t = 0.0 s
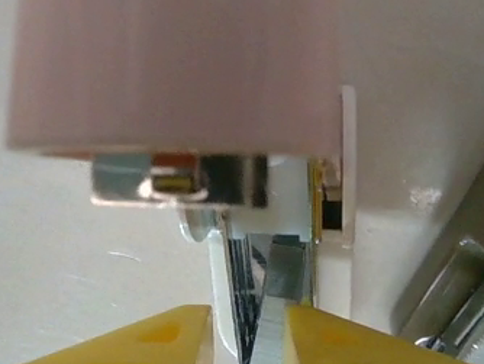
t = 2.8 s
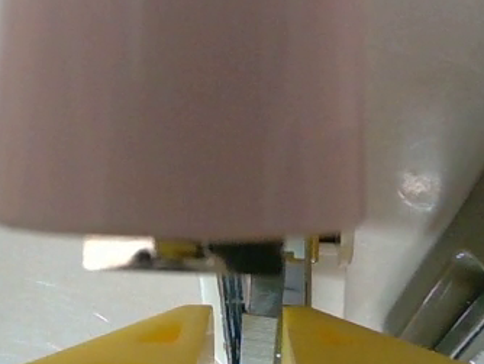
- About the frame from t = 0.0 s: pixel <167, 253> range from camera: 12.3 cm.
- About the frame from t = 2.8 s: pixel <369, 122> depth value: 9.7 cm.
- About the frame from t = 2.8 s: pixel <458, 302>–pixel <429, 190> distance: 2.0 cm.
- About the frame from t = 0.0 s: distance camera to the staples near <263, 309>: 9.5 cm.
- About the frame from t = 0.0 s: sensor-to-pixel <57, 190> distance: 11.9 cm.
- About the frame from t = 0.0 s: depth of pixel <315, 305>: 9.9 cm.
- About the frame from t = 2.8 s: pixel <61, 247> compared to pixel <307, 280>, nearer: Pixel <307, 280>.
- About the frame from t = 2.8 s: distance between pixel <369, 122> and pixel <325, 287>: 3.0 cm.
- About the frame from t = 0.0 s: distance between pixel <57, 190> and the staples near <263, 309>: 5.2 cm.
